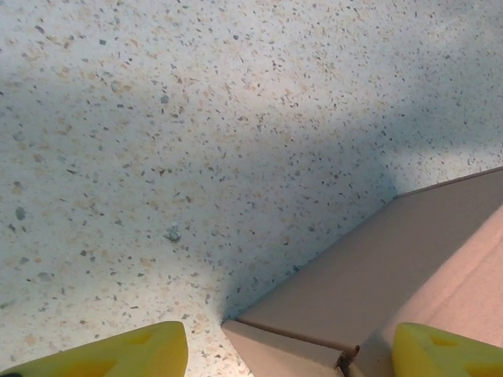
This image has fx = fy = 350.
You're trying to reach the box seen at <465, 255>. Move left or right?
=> Right, I think.
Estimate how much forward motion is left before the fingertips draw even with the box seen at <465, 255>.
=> Approximately 35 mm.
